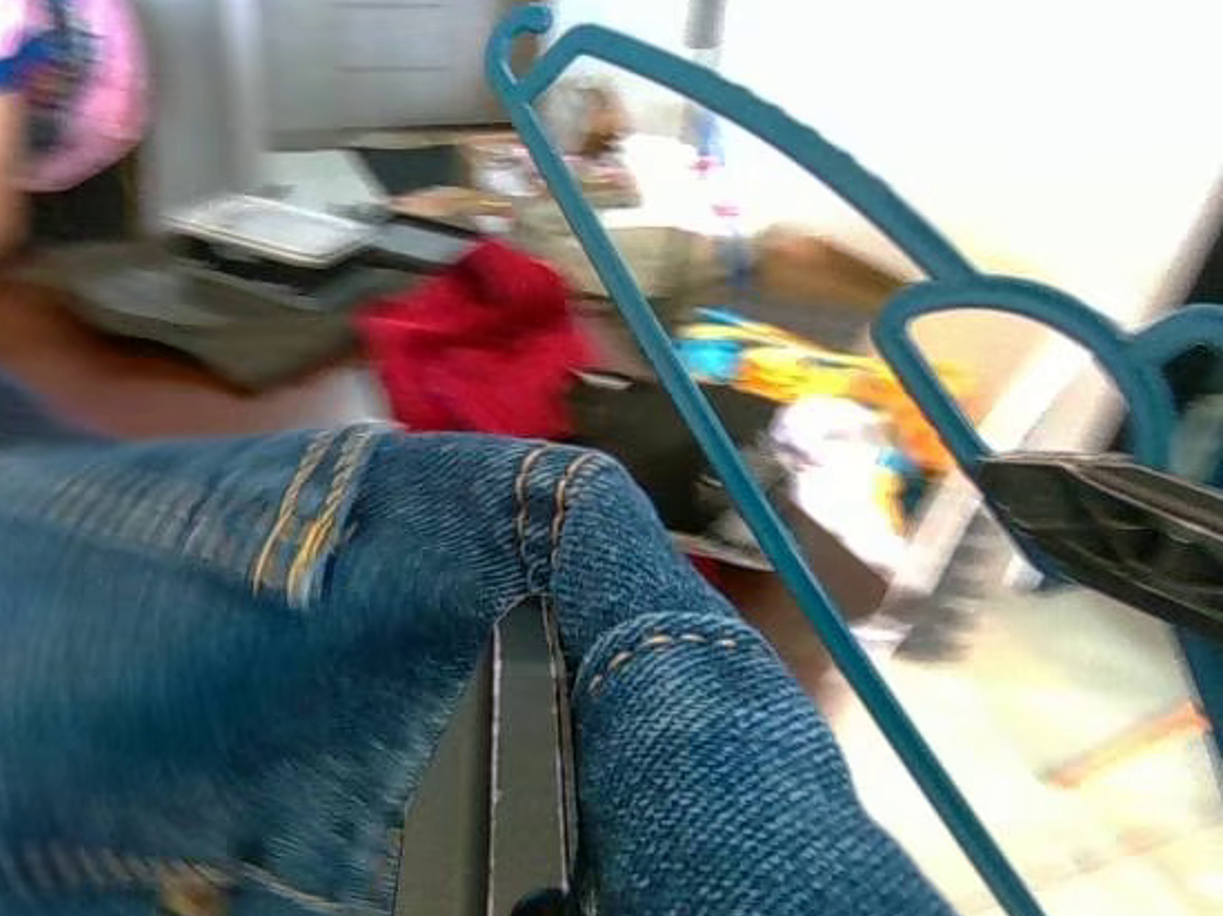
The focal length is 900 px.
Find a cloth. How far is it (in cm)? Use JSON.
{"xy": [479, 350], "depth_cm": 60.5}
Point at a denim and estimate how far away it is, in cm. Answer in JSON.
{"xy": [134, 690], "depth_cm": 14.4}
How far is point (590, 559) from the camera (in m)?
0.11
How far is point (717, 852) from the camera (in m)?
0.07
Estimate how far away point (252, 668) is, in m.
0.14
